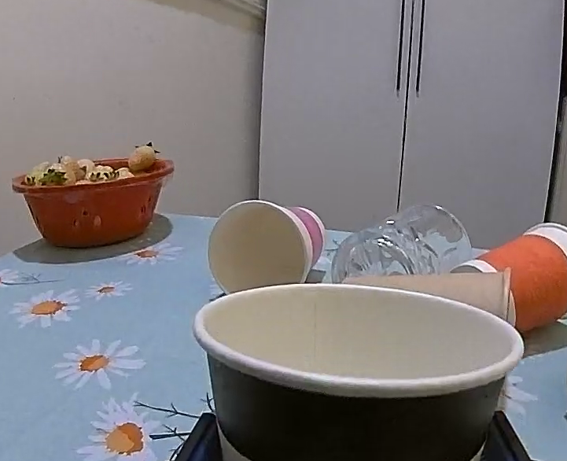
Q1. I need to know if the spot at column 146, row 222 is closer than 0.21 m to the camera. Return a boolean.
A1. false

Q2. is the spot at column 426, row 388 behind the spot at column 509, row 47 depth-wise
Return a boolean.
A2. false

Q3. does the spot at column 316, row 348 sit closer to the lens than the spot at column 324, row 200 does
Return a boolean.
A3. true

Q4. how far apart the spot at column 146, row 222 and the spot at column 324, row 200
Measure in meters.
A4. 1.24 m

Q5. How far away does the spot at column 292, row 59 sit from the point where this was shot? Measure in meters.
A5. 1.62 m

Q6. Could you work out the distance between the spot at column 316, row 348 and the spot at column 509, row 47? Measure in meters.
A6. 1.56 m

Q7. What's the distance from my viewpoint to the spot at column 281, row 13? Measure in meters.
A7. 1.60 m

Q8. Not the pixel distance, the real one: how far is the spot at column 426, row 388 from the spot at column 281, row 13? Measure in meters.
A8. 1.72 m

